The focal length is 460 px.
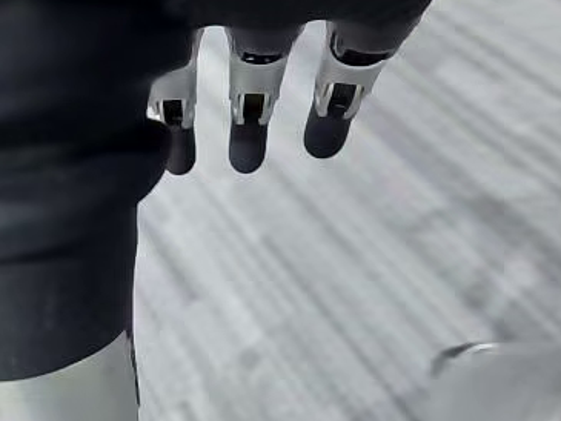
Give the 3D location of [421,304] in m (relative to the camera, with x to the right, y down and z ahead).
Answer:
(0.165, 0.114, 0.578)

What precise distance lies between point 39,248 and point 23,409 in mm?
24

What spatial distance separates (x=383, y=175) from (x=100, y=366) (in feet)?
2.03

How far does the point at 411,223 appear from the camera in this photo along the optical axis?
62.1 centimetres

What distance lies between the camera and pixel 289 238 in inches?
26.05

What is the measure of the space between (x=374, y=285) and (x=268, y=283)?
0.455ft

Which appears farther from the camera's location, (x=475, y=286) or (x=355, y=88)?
(x=475, y=286)

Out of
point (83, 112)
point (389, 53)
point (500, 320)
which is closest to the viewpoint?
point (83, 112)

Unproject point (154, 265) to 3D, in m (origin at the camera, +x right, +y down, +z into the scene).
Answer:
(-0.201, 0.086, 0.720)

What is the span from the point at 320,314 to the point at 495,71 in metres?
0.37

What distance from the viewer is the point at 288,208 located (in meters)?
0.68

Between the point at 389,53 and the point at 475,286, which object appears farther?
the point at 475,286

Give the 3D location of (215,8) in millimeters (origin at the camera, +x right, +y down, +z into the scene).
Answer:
(-9, -27, 67)

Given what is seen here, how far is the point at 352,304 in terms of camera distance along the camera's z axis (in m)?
0.60

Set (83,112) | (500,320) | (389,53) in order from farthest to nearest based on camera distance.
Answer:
(500,320) > (389,53) > (83,112)

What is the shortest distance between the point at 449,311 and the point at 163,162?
55.7 centimetres

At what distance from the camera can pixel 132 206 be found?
62 mm

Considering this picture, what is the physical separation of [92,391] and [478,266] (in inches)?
22.69

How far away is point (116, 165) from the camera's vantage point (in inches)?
2.17

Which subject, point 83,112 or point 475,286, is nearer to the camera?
point 83,112

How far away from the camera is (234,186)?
2.373 feet

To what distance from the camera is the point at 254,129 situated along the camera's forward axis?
180 mm

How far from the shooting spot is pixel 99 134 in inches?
2.06
